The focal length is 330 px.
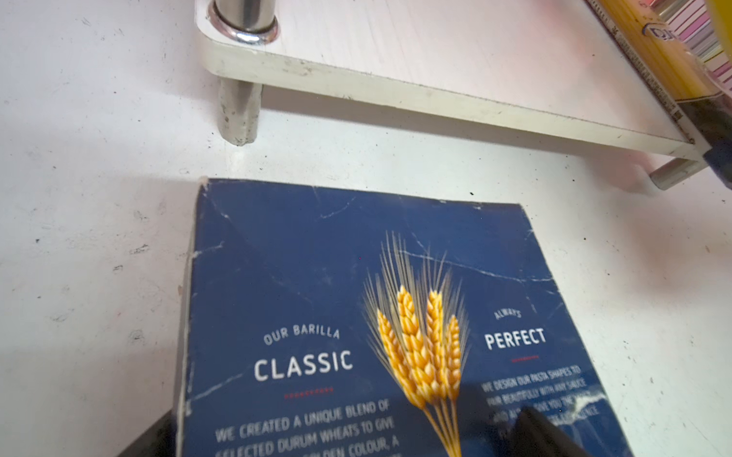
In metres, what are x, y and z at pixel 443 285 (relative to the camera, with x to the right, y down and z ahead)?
(0.028, 0.019, 0.119)

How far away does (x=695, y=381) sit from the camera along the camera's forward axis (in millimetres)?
255

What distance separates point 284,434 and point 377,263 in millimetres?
56

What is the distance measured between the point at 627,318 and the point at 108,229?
0.346 m

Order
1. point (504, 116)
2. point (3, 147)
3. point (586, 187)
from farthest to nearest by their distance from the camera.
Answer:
1. point (586, 187)
2. point (504, 116)
3. point (3, 147)

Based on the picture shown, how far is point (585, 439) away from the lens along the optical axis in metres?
0.108

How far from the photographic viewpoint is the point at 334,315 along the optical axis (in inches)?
3.84

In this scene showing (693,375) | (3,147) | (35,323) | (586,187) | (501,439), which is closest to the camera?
(501,439)

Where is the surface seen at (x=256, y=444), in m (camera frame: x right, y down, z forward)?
(-0.026, 0.048, 0.073)

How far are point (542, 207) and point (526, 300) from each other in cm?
17.9

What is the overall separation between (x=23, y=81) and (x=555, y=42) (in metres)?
0.363

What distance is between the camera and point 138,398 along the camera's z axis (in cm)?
12.1

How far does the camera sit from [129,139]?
17.0cm

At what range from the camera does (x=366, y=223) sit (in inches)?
4.66

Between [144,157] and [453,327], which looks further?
[144,157]

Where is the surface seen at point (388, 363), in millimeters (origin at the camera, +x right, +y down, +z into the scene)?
(6, 38, 96)

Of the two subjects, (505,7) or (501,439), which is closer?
(501,439)

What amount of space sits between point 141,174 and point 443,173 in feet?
0.646

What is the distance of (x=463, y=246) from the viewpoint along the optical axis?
13.1cm

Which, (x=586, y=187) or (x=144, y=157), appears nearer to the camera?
(x=144, y=157)

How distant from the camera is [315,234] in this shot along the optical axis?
0.355ft

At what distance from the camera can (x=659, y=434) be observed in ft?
0.707

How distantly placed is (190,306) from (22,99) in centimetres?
16.8
